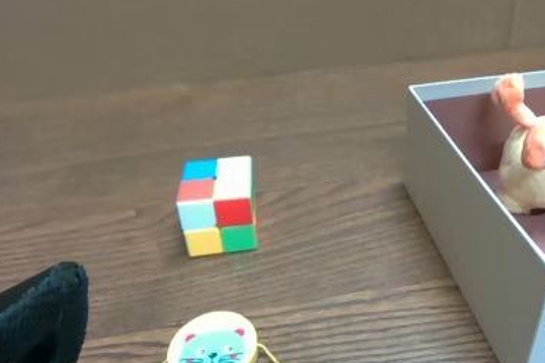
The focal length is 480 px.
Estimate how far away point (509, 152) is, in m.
0.345
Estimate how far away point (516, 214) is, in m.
0.365
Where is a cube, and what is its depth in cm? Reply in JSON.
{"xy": [214, 189], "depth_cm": 32.3}
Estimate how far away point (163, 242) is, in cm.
35.3
